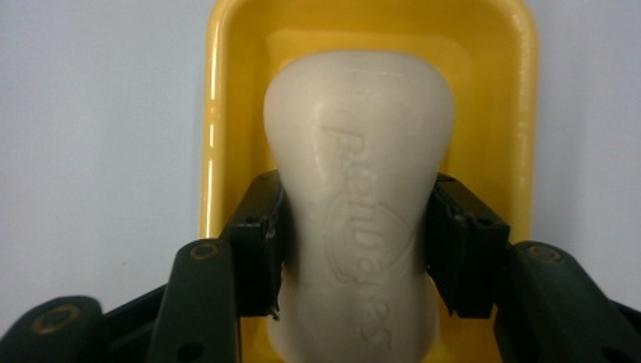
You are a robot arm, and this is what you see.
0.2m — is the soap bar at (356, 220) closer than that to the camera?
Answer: yes
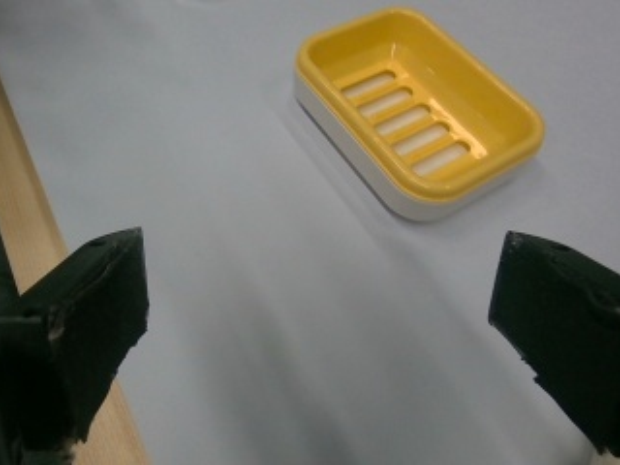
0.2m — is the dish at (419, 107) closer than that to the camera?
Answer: no
